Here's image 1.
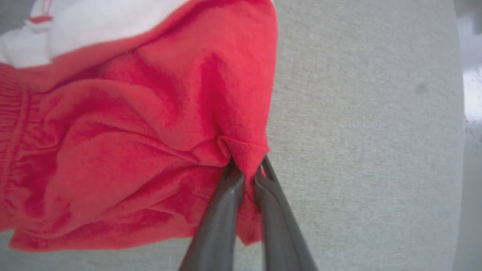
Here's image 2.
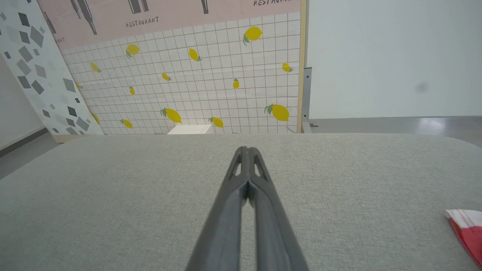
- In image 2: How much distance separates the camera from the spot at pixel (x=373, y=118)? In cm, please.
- Close to 99.5 cm.
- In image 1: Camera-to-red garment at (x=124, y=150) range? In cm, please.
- 10.1 cm.
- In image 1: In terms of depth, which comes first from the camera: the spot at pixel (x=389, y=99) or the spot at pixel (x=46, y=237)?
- The spot at pixel (x=46, y=237) is closest.
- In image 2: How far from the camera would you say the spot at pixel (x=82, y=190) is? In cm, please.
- About 31.2 cm from the camera.
